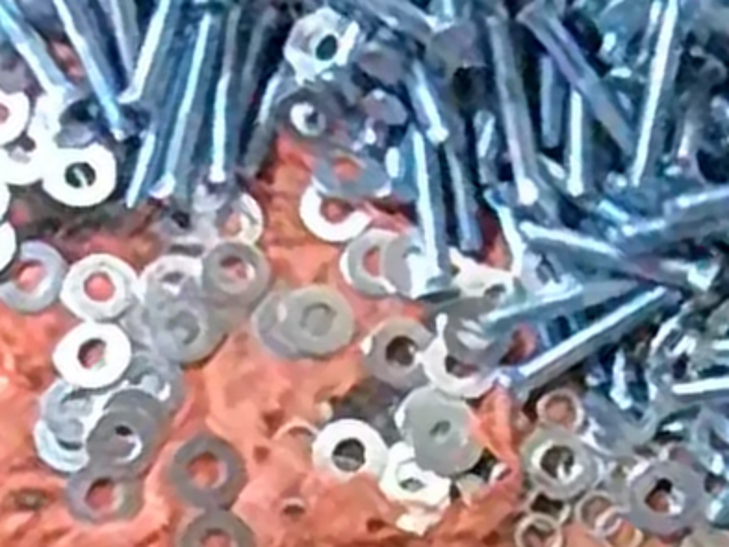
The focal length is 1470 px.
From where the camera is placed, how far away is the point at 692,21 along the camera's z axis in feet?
1.342

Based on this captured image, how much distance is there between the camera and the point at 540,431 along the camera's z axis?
1.401ft

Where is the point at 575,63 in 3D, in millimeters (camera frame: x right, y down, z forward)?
(61, -60, 430)

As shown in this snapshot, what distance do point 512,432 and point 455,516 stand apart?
3.0cm

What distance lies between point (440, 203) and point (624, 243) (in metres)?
0.058

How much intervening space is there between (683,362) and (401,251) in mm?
89

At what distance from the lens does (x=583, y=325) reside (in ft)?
1.413

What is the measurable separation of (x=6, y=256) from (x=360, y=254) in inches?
4.20

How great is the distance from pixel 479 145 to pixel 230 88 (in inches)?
3.04

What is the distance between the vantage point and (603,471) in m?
0.427

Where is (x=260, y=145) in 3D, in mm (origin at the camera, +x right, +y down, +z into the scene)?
(-32, -39, 451)

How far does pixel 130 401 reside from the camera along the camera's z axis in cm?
43.0

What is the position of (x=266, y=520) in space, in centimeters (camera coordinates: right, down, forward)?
(-2.8, 7.1, 41.7)

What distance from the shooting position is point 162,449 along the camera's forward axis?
425 millimetres

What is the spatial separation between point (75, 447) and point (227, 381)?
0.159ft

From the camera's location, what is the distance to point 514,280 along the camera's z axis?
1.436ft

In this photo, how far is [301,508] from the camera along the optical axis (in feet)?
1.369

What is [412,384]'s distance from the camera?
1.418 ft
